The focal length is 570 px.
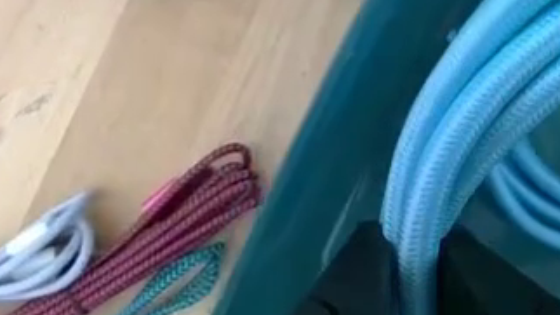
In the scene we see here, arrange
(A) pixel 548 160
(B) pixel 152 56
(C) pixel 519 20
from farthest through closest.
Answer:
(B) pixel 152 56, (A) pixel 548 160, (C) pixel 519 20

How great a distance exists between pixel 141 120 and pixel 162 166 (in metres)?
0.02

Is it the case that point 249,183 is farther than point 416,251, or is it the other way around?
point 249,183

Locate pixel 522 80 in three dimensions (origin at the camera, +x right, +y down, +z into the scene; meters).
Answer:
(0.037, -0.012, 0.082)

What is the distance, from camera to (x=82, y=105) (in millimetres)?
235

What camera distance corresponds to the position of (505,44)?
8.4cm

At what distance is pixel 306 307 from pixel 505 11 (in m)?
0.05

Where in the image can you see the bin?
(367, 87)

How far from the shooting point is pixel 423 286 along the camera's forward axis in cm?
9.3

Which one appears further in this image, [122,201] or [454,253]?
[122,201]

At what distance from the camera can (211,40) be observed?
0.23 meters

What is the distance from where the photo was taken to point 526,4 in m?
0.08

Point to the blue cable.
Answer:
(406, 244)

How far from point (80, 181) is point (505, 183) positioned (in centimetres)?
16.6

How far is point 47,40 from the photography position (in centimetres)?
23.5

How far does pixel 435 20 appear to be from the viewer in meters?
0.20

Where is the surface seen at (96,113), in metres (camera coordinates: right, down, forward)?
(-0.072, -0.017, 0.235)

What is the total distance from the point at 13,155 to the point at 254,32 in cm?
10.8

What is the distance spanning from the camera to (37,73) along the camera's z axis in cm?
23.6
